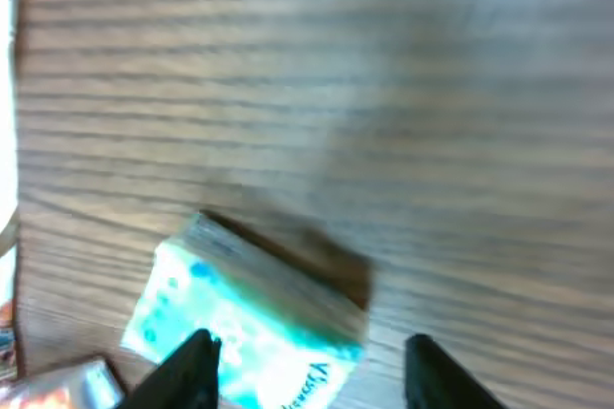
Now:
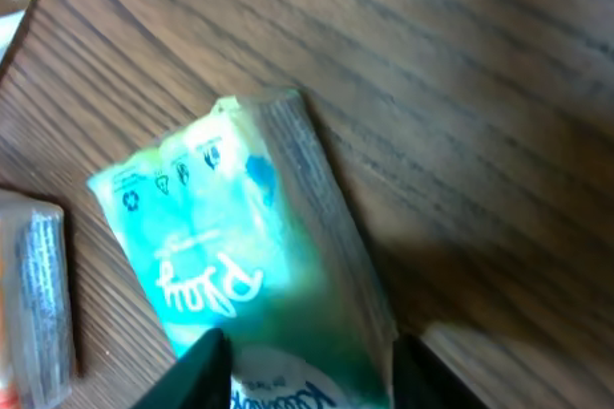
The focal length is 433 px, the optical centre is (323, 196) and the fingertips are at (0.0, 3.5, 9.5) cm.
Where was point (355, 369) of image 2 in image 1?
[323, 336]
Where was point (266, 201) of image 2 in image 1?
[212, 282]
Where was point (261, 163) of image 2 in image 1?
[198, 266]
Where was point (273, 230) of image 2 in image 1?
[226, 294]
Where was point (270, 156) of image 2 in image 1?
[201, 258]
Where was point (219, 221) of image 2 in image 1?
[198, 310]
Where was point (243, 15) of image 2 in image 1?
[156, 183]
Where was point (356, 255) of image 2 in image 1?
[288, 274]
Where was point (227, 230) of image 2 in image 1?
[205, 312]
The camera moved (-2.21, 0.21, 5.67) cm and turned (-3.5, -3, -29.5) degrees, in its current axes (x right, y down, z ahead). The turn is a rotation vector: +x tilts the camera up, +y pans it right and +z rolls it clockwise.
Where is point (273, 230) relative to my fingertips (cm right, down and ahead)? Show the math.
Same point in image 1: (226, 294)
Lens distortion: small
Without the rotation = (226, 294) rotated by (3.5, 3, 29.5) degrees = (221, 213)
Disparity in x = 221 - 273 = -52 px
Pixels from centre = 221 - 323 = -102 px
Depth = (focal length * move right - pixels from centre * move ahead) / disparity = (433 * (-2.21) - (-102) * 5.67) / (-52) = (-956.93 - (-578.34)) / (-52) = -378.59 / (-52) = 7.3 cm
Right of the camera = (x - centre x) * depth / focal length = (273 - 323) * 7.3 / 433 = -0.8 cm
Down from the camera = (y - centre y) * depth / focal length = (230 - 196) * 7.3 / 433 = 0.6 cm
From the fingertips = (right, down, depth) - fingertips = (-0.8, 0.6, 7.3) - (0.0, 3.5, 9.5) = (-0.8, -2.9, -2.2) cm
Would the fingertips close on that exact spot? no
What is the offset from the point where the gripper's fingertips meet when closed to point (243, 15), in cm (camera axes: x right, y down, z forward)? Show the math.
Same point in image 1: (156, 183)
Lens distortion: small
Without the rotation = (156, 183) rotated by (3.5, 3, 29.5) degrees = (213, 84)
Disparity in y = 84 - 15 = 69 px
Pixels from centre = 84 - 196 = -112 px
Depth = (focal length * move down - pixels from centre * move ahead) / disparity = (433 * 0.21 - (-112) * 5.67) / 69 = (90.93 - (-635.04)) / 69 = 725.97 / 69 = 10.5 cm
Right of the camera = (x - centre x) * depth / focal length = (243 - 323) * 10.5 / 433 = -1.9 cm
Down from the camera = (y - centre y) * depth / focal length = (15 - 196) * 10.5 / 433 = -4.4 cm
From the fingertips = (right, down, depth) - fingertips = (-1.9, -4.4, 10.5) - (0.0, 3.5, 9.5) = (-1.9, -7.9, 1.0) cm
Would the fingertips close on that exact spot? no
